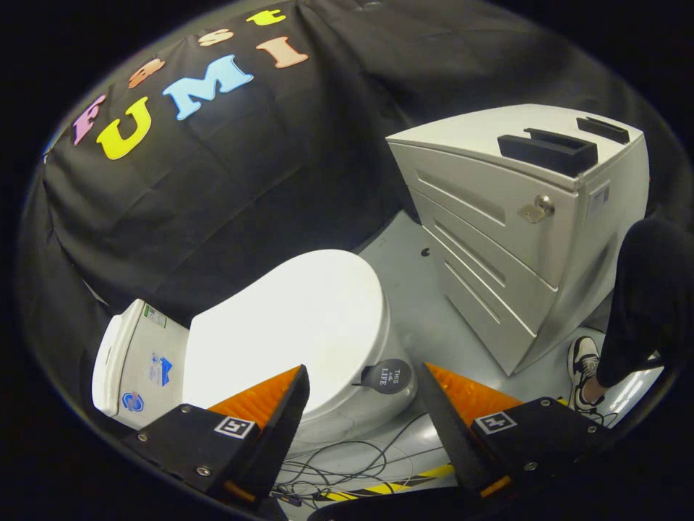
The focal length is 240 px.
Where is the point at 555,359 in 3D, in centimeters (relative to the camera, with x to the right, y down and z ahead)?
(56.2, 30.7, 39.7)

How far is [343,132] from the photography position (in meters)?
0.976

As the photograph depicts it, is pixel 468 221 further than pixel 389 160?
No

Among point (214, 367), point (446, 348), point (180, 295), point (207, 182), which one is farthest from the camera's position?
point (180, 295)

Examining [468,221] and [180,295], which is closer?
[468,221]

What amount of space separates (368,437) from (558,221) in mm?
703

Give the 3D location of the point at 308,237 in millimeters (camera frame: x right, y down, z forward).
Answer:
(-192, -129, 1155)

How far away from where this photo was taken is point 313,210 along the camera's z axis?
1.098m

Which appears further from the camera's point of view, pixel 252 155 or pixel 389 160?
pixel 389 160

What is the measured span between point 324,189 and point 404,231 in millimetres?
451

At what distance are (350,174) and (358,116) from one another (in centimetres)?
35.4

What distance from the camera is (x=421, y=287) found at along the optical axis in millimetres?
847

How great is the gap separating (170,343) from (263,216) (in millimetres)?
752

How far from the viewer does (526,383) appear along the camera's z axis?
0.403 meters

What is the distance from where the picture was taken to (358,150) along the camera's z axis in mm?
1055

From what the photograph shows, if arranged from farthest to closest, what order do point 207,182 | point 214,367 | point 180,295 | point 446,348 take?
1. point 180,295
2. point 207,182
3. point 446,348
4. point 214,367

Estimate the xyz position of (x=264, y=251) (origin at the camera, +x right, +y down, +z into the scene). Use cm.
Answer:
(-39.0, -5.1, 107.9)

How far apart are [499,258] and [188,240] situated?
1107 mm

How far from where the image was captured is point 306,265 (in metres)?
0.423

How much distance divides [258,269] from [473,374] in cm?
102.9

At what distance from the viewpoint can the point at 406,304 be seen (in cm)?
82.5

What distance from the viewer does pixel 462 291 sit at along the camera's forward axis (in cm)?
50.2

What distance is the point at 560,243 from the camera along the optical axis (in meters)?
0.142
